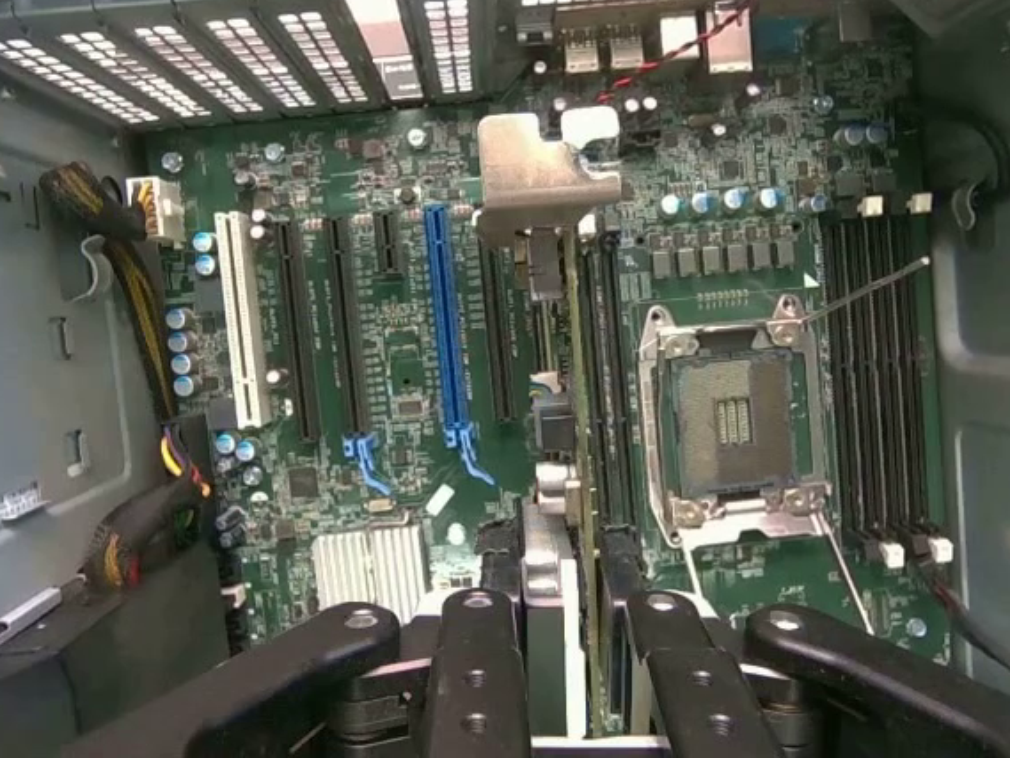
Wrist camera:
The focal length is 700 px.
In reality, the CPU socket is 7.7 centimeters wide.
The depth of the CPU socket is 29.3 centimeters.
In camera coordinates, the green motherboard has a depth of 28.6 centimeters.
